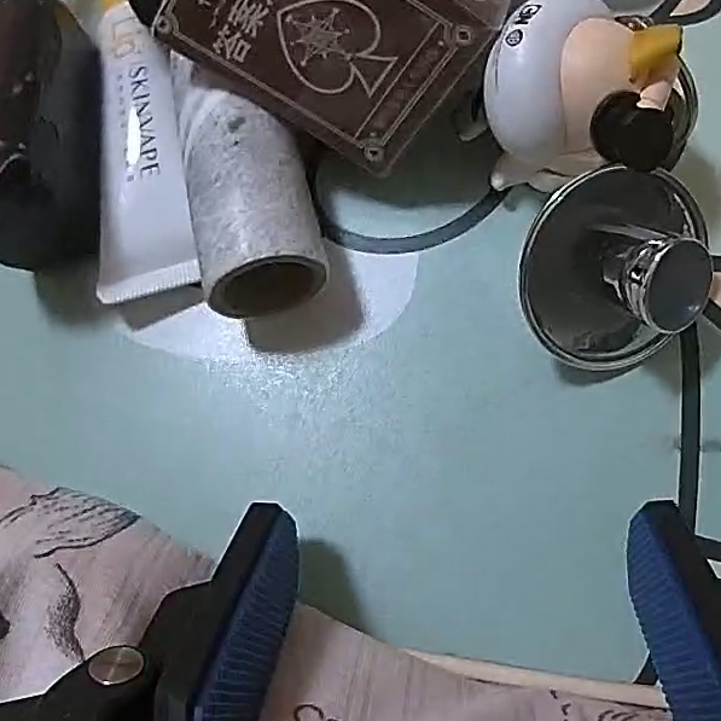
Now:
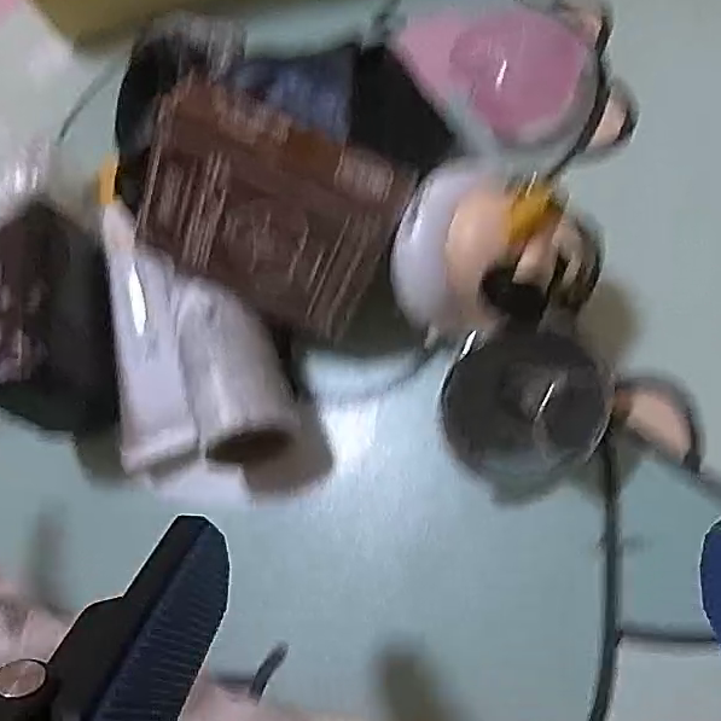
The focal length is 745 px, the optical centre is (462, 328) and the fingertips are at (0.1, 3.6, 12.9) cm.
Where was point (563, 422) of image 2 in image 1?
[665, 289]
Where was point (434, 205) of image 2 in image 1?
[546, 18]
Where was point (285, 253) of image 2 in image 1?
[347, 56]
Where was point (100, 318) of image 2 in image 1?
[88, 130]
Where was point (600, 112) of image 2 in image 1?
out of view
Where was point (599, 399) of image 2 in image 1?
[706, 268]
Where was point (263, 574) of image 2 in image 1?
[263, 446]
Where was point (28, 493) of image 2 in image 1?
out of view
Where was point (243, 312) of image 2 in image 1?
[275, 127]
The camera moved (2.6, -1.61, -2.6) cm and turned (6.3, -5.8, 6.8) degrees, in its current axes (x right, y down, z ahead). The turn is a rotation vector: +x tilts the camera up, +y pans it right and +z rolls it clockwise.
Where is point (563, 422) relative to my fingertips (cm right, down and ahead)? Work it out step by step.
Match in image 1: (665, 289)
Lens distortion: small
Without the rotation = (665, 289) rotated by (-6.3, 5.8, -6.8) degrees = (747, 342)
Parallax in x = 747 - 563 = 184 px
Pixels from centre = 747 - 462 = 285 px
Depth = (focal length · move right - pixels from centre · move ahead) / parallax = (745 · 2.6 - 285 · (-2.6)) / 184 = (1937 - (-741)) / 184 = 2678 / 184 = 14.6 cm
Right of the camera = (x - centre x) · depth / focal length = (563 - 462) · 14.6 / 745 = 2.0 cm
Down from the camera = (y - centre y) · depth / focal length = (422 - 328) · 14.6 / 745 = 1.8 cm
Offset = (right, down, depth) - fingertips = (2.0, 1.8, 14.6) - (0.1, 3.6, 12.9) = (1.9, -1.8, 1.7) cm
Between the fingers? no
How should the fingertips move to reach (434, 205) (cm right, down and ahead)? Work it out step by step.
Match in image 1: (546, 18)
Lens distortion: noticeable, but triangulation still works here
Without the rotation = (546, 18) rotated by (-6.3, 5.8, -6.8) degrees = (587, 95)
Parallax in x = 587 - 434 = 153 px
Pixels from centre = 587 - 462 = 125 px
Depth = (focal length · move right - pixels from centre · move ahead) / parallax = (745 · 2.6 - 125 · (-2.6)) / 153 = (1937 - (-325)) / 153 = 2262 / 153 = 14.8 cm
Right of the camera = (x - centre x) · depth / focal length = (434 - 462) · 14.8 / 745 = -0.6 cm
Down from the camera = (y - centre y) · depth / focal length = (205 - 328) · 14.8 / 745 = -2.4 cm
Offset = (right, down, depth) - fingertips = (-0.6, -2.4, 14.8) - (0.1, 3.6, 12.9) = (-0.7, -6.0, 1.9) cm
Between the fingers? no
